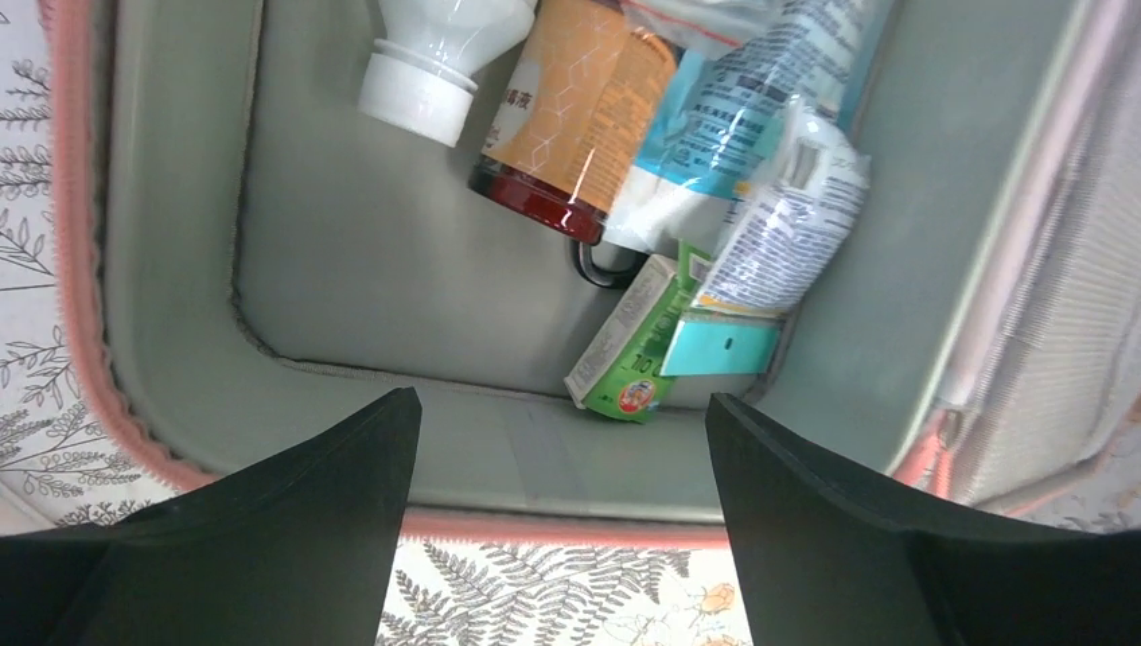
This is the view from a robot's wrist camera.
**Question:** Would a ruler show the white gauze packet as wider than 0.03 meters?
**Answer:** yes

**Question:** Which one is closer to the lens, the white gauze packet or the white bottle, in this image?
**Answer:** the white bottle

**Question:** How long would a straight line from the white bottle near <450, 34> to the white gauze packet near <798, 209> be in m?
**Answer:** 0.118 meters

